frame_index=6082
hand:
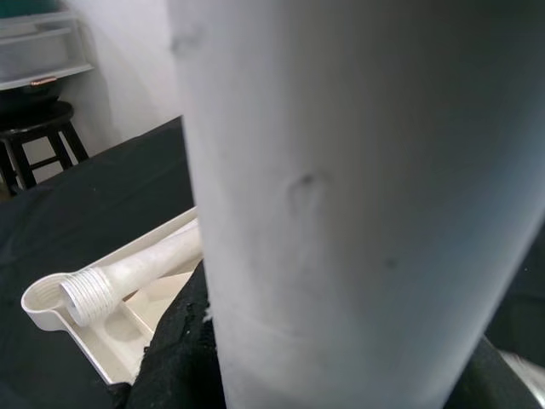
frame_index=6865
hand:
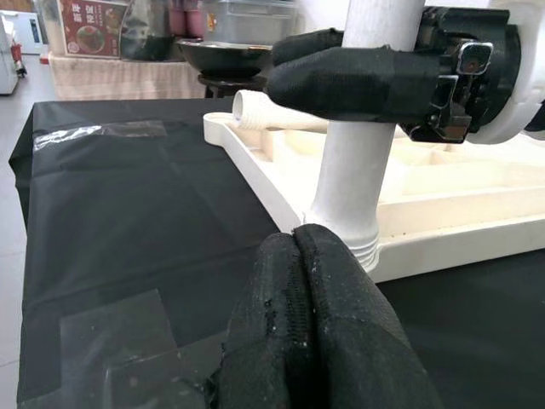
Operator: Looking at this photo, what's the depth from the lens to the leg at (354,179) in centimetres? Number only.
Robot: 15.8
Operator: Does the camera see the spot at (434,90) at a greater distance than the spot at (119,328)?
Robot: no
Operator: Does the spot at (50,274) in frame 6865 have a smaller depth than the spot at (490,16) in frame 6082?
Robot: no
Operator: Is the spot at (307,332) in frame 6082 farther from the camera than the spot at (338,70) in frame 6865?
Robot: no
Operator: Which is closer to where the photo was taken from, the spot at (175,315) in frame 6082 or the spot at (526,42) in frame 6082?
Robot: spot at (526,42) in frame 6082
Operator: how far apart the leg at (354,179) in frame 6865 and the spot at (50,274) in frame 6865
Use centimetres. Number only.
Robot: 17.3
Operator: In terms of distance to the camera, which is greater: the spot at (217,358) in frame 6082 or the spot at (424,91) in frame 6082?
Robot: spot at (217,358) in frame 6082
